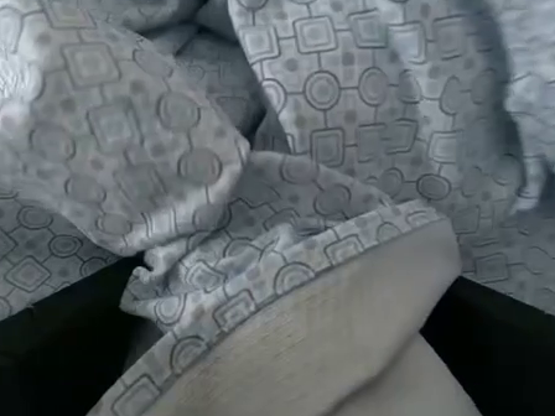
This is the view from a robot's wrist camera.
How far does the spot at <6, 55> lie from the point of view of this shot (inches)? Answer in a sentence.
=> Looking through the camera, the spot at <6, 55> is about 3.1in away.
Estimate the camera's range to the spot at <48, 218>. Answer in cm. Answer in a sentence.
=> The spot at <48, 218> has a depth from the camera of 9.3cm.
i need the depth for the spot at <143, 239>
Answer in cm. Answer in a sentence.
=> Along the camera's viewing axis, the spot at <143, 239> is 8.5cm out.
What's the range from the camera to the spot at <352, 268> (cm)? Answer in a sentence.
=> The camera is separated from the spot at <352, 268> by 7.6cm.
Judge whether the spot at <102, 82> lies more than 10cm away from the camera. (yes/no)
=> No
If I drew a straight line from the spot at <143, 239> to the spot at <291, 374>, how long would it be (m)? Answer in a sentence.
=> As the crow flies, the spot at <143, 239> to the spot at <291, 374> is 0.042m.
